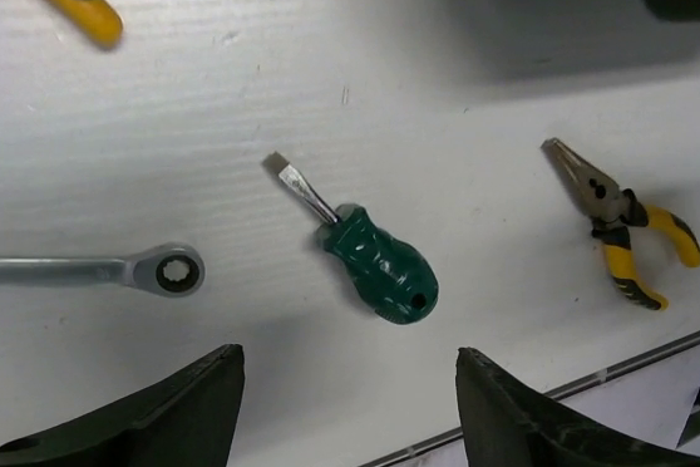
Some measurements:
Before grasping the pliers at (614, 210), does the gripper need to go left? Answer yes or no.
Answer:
No.
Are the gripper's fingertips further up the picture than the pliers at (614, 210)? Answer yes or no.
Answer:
No.
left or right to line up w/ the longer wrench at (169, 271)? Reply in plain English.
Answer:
Left.
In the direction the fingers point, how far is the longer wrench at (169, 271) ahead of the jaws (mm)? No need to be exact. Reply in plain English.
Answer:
About 54 mm, forward only.
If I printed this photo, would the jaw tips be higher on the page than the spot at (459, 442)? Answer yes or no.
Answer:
Yes.
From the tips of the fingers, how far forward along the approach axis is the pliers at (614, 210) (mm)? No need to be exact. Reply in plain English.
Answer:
About 138 mm.
